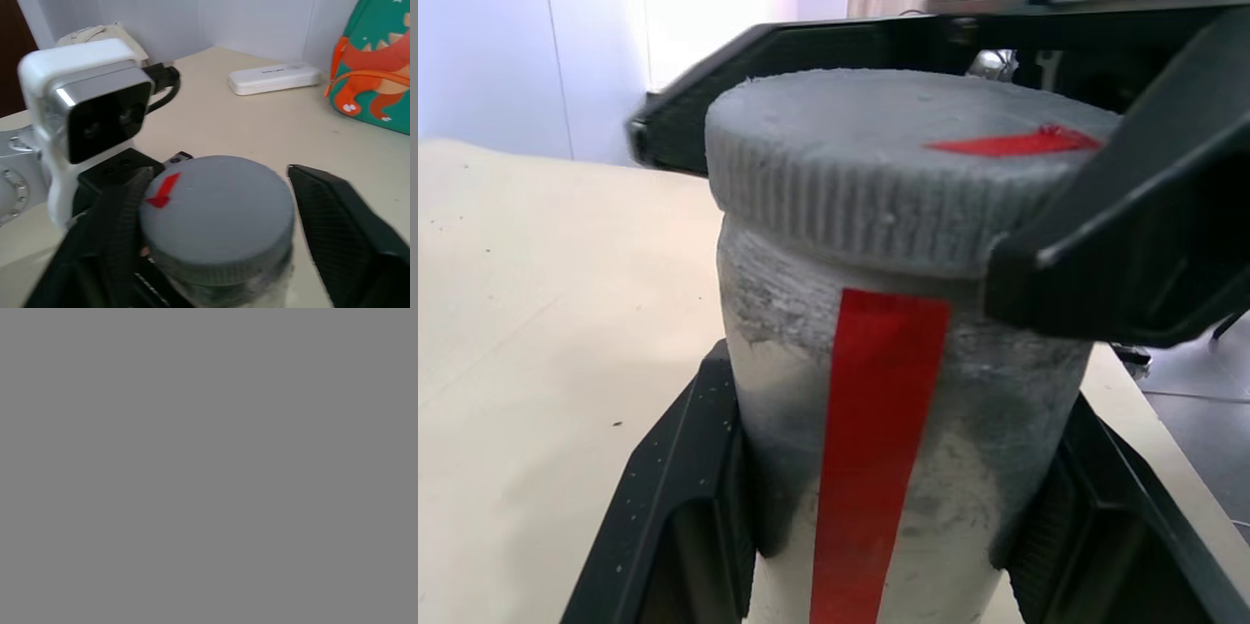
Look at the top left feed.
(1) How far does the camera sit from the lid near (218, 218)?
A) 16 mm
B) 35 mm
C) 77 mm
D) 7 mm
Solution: C
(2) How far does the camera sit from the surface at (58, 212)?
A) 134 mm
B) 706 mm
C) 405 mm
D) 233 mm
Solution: A
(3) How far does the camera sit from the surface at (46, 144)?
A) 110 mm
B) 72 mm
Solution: A
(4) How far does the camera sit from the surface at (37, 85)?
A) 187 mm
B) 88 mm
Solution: B
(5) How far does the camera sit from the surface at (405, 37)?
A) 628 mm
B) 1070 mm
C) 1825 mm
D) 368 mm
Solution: D
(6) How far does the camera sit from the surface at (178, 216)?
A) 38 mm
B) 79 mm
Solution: B
